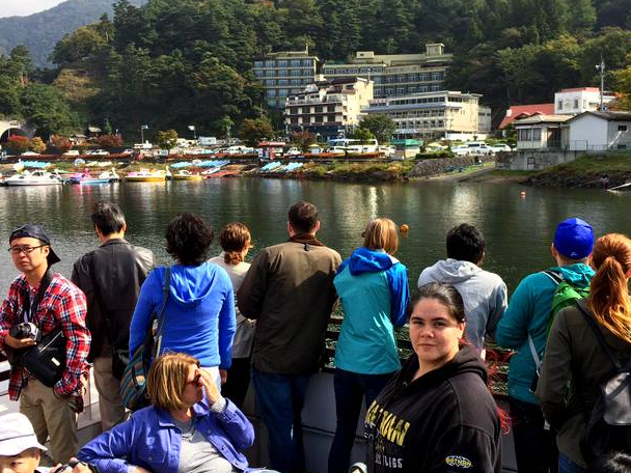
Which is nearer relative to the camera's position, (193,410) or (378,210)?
(193,410)

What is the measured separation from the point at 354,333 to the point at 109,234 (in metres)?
1.77

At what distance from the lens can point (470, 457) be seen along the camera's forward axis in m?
1.75

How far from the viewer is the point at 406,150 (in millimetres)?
67231

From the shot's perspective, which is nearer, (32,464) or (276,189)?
(32,464)

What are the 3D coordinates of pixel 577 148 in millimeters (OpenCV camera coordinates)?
(24434, -8170, 51950)

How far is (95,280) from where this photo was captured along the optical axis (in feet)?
12.3

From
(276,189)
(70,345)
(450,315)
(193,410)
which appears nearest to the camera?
(450,315)

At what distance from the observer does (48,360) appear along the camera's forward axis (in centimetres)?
328

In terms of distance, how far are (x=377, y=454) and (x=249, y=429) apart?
3.22 feet

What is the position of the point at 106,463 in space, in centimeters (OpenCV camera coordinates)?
(-89, 97, 250)

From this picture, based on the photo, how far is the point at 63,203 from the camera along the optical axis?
41842 millimetres

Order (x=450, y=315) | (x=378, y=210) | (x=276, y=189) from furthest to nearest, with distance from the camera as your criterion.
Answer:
(x=276, y=189), (x=378, y=210), (x=450, y=315)

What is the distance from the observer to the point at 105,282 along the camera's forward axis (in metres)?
3.75

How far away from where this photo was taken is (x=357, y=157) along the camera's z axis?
69.6 meters

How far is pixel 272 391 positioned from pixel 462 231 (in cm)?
154

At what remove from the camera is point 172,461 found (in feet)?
8.45

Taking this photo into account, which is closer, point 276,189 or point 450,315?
point 450,315

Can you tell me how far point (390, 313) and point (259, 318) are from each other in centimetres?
84

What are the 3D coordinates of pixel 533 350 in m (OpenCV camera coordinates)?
(1.13, 0.59, 2.91)

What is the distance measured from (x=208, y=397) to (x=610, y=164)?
5188 cm

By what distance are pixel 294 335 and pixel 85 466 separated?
1514 mm

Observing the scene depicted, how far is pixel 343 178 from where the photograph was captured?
2446 inches
